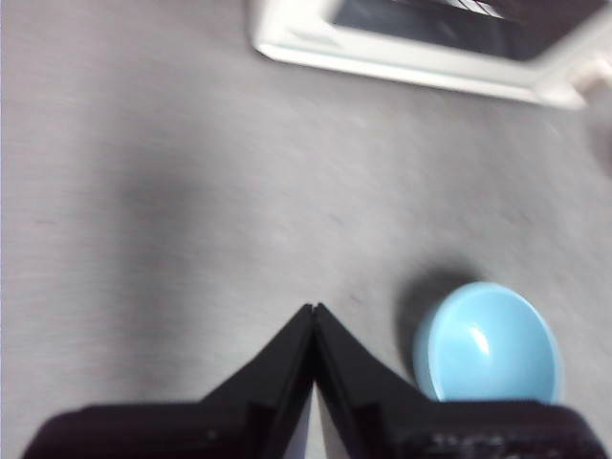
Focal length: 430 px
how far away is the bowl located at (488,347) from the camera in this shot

Around 15.3 inches

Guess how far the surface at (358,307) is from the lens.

Around 14.2 inches

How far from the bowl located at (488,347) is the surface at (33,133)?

Around 15.8 inches

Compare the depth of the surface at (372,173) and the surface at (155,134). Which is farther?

The surface at (372,173)

